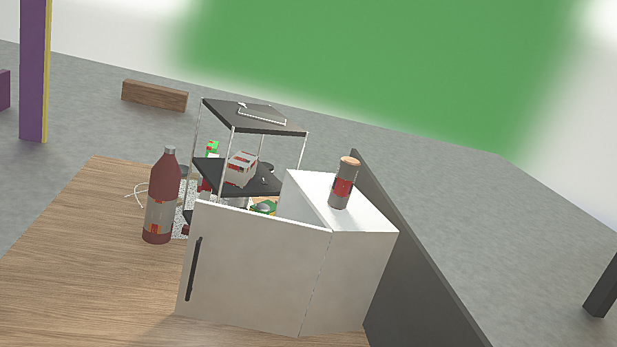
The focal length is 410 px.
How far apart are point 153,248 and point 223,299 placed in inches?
14.13

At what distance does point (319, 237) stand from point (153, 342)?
0.449 metres

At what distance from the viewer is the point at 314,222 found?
1.360m

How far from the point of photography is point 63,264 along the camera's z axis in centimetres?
110.3

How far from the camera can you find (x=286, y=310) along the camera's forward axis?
1.045 m

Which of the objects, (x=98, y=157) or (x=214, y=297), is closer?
(x=214, y=297)

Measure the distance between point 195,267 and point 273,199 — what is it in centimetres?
84.7

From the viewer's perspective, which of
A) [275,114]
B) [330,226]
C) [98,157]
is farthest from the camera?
[98,157]

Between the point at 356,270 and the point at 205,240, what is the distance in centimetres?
38.5

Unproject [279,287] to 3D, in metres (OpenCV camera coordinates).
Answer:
(-0.072, 0.280, 1.018)

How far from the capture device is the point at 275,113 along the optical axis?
1.384m

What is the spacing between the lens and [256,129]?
1.182 m

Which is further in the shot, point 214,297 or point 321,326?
point 321,326

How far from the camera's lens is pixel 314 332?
1.106 meters

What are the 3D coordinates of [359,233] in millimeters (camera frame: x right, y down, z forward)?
(124, 144, 1004)

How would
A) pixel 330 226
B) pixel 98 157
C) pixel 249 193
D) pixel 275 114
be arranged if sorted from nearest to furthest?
pixel 330 226 → pixel 249 193 → pixel 275 114 → pixel 98 157

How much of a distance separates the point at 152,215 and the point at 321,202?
0.526 m

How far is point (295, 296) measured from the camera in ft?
3.375

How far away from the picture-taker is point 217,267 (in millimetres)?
992

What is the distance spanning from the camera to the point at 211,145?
168.9 cm

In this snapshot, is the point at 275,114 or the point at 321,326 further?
the point at 275,114

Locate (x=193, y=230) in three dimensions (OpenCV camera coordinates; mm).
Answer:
(-265, 132, 954)

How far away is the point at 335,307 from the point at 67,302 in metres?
0.654
